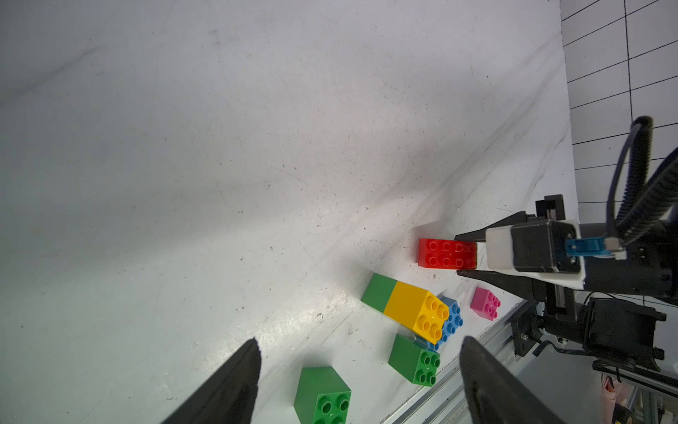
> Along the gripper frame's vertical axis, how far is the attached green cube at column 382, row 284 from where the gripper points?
Move 7.7 cm down.
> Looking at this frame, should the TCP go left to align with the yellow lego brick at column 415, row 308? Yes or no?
no
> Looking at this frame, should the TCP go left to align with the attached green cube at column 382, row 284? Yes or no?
no
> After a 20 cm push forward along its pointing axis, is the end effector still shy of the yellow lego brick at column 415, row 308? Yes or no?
no
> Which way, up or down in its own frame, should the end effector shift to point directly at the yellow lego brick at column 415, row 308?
It's down.
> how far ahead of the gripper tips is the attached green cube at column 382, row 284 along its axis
It's 11.8 cm.
